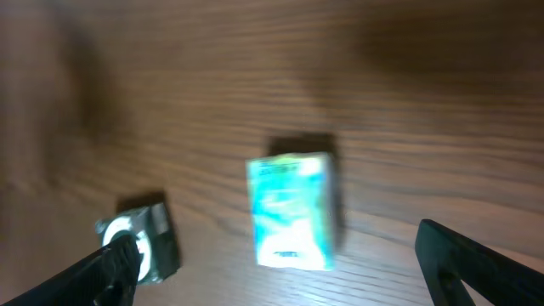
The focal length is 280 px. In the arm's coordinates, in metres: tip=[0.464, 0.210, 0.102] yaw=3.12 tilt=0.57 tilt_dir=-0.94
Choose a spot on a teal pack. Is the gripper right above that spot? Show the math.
Teal pack: at (291, 211)
Spot straight below the gripper: (316, 211)
Gap right in the picture ~ -0.016 m
Gap up in the picture ~ 0.000 m
Picture right, in the arm's axes = (cos(yaw), sin(yaw)) = (cos(3.12), sin(3.12)) = (-1.000, 0.022)
Picture up, in the arm's axes = (-sin(yaw), cos(yaw)) = (-0.022, -1.000)
Move = gap right * picture right + gap up * picture up = -0.016 * (-1.000, 0.022) + 0.000 * (-0.022, -1.000) = (0.016, 0.000) m
Goal = tip + move = (0.464, 0.210) + (0.016, 0.000) = (0.480, 0.210) m
Distance to move = sqrt(0.016**2 + 0.000**2) = 0.016 m
Lined up (within 0.02 m)? 0.016 < 0.02, so yes
